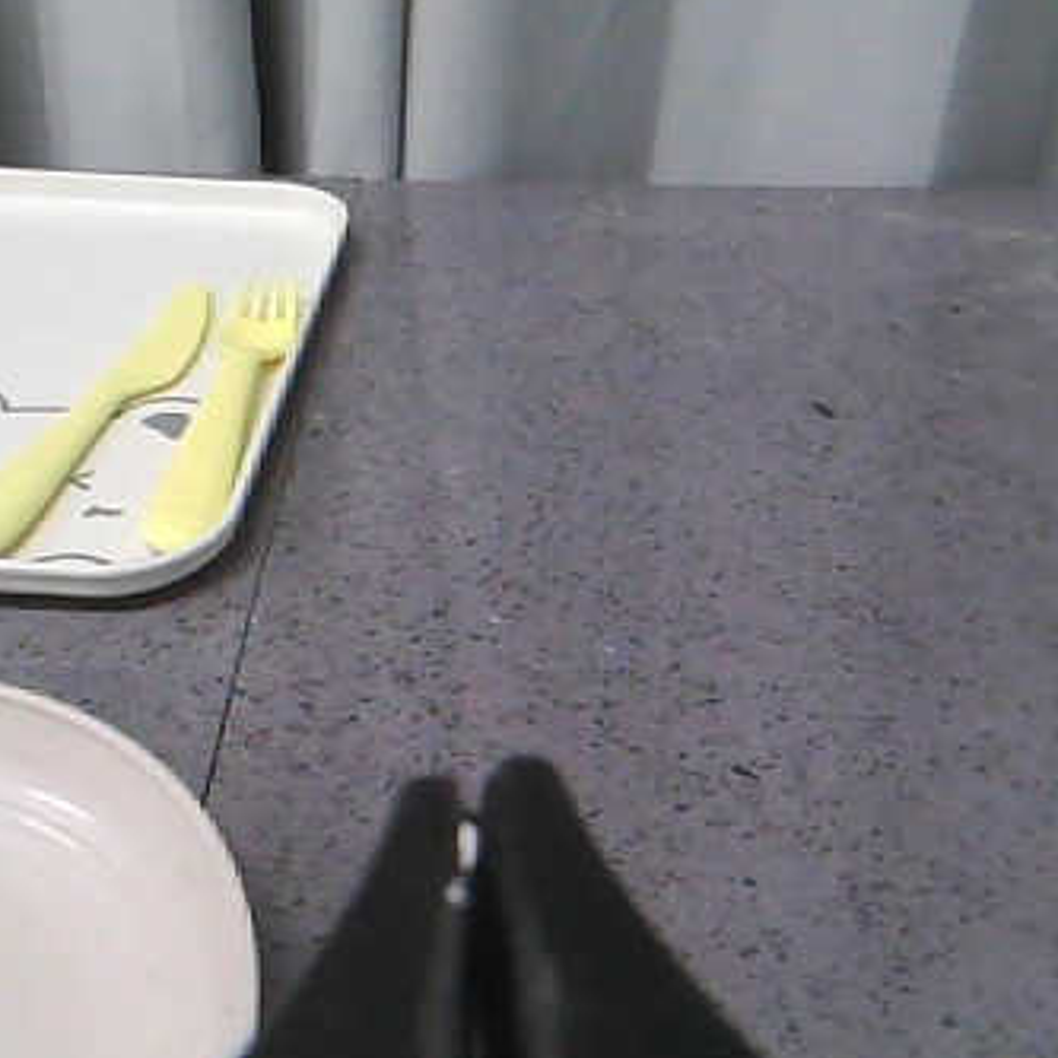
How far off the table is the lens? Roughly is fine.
0.25 m.
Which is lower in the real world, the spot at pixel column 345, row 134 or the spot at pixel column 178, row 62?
The spot at pixel column 345, row 134.
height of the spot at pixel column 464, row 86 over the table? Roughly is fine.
0.04 m.
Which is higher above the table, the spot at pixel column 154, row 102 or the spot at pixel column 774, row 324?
The spot at pixel column 154, row 102.
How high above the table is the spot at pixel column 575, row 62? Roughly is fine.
0.04 m.
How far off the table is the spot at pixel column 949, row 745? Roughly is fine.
0.00 m.
